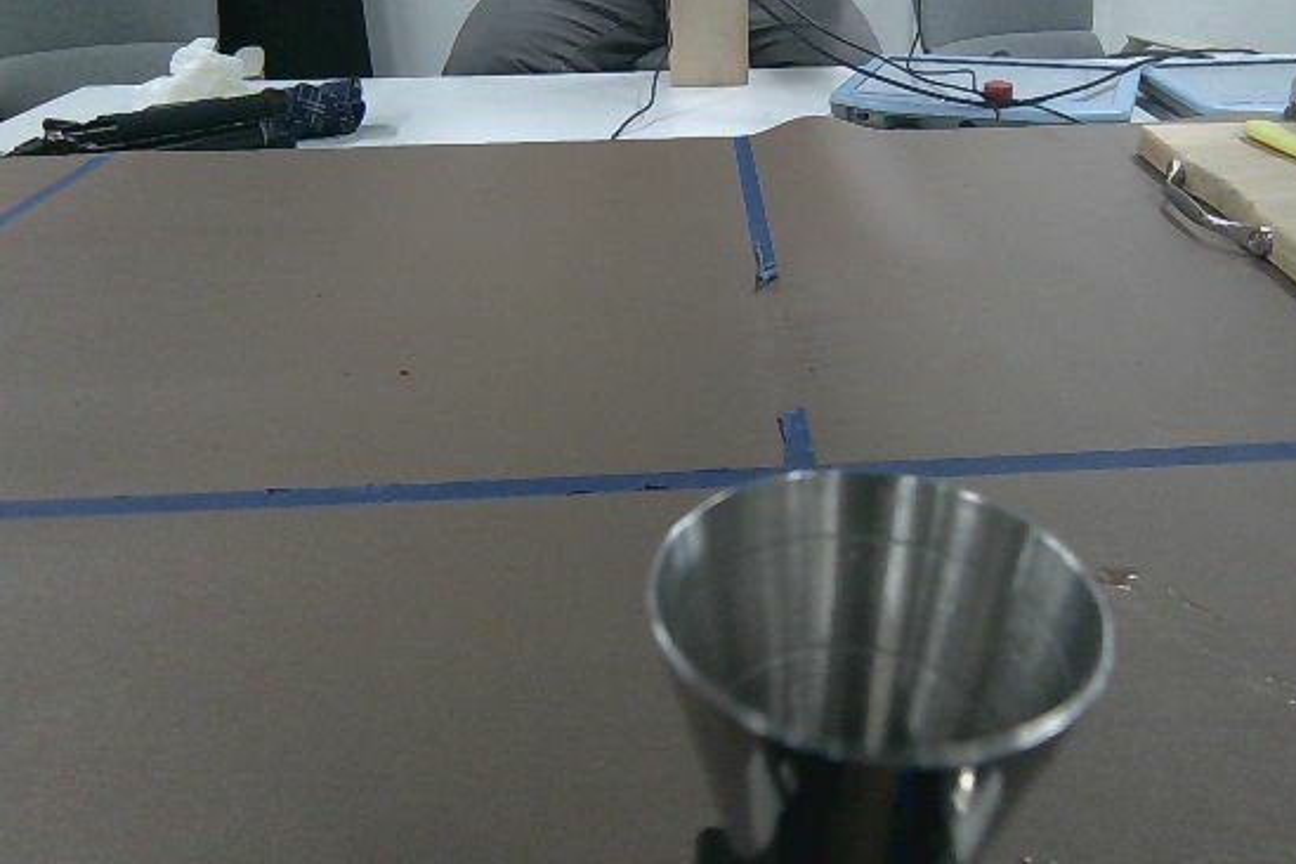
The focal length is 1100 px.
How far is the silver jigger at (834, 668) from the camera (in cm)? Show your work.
True size ≈ 4.9 cm
Edges: (671, 668), (1110, 668)
Size in pixels = 1110 - 671 = 439 px
Distance = focal length * true size / size in pixels = 1100 * 4.9 / 439 = 12.3 cm
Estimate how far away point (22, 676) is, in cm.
27.3
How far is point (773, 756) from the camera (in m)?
0.106
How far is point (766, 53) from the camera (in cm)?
148.6
